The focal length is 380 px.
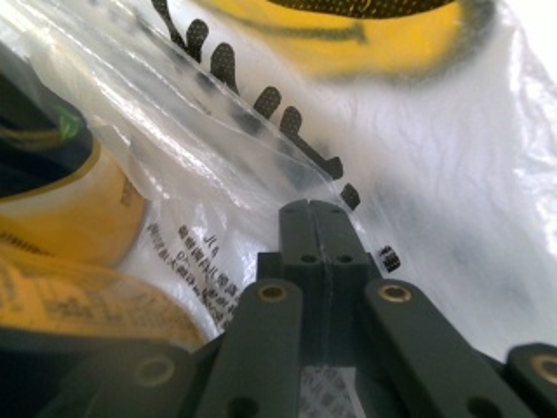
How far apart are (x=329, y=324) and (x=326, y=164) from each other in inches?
2.99

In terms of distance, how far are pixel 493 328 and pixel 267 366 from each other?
0.322 ft

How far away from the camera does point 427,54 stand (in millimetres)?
137

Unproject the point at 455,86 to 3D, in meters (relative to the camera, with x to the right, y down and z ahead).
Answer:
(0.063, -0.044, 0.134)

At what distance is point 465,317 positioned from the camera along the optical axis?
12.5cm

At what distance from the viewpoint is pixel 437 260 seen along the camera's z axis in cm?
13.1

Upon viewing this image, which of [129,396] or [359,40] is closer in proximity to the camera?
[129,396]

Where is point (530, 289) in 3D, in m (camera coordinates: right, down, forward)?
(0.077, 0.025, 0.116)

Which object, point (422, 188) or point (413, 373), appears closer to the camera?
point (413, 373)

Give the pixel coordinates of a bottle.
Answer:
(72, 201)

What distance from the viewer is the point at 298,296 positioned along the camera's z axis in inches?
2.75

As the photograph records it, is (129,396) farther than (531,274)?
No

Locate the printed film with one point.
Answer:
(472, 216)

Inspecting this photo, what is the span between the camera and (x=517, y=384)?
0.179 ft

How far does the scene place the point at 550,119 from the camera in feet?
0.395

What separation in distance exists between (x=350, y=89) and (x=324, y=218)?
6.5cm

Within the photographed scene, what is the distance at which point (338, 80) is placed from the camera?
0.143 m

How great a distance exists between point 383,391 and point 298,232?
3.9 cm

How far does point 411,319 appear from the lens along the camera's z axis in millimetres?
64
